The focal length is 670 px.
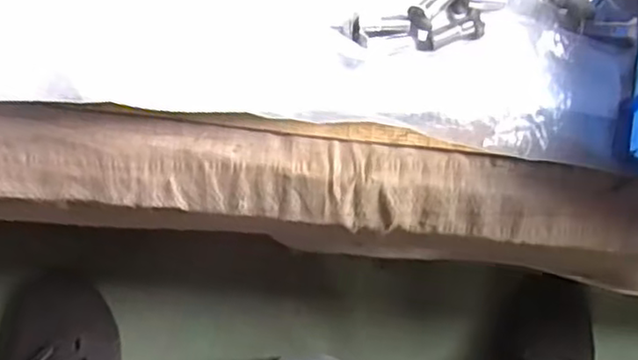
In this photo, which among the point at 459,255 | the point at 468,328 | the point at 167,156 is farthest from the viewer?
the point at 468,328

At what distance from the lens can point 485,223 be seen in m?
0.413

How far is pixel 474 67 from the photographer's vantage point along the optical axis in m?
0.392

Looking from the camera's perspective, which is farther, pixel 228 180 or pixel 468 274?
pixel 468 274

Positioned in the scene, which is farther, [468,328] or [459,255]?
[468,328]

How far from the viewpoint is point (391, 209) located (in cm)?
40.9

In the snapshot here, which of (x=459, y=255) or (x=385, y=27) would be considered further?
(x=459, y=255)

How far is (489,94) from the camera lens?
38.1 cm

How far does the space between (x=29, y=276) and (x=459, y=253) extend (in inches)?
16.48

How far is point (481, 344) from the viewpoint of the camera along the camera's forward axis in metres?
0.657

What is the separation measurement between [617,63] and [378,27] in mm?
155

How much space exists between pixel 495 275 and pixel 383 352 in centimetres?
13.2

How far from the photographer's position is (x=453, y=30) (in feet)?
1.310

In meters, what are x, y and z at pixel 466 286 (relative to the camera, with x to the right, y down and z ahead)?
(0.148, 0.104, 0.674)

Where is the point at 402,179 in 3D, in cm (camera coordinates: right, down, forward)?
(5.0, -0.1, 40.0)

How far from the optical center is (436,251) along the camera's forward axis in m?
0.603

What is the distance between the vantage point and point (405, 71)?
39.0 centimetres

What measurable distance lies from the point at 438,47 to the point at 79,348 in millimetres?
417

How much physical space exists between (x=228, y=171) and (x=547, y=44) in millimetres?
210

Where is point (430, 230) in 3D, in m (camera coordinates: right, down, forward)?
(0.070, 0.030, 0.419)

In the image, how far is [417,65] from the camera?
392 mm

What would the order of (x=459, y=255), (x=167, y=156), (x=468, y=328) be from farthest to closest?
(x=468, y=328) → (x=459, y=255) → (x=167, y=156)

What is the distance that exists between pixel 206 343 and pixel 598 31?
1.527ft
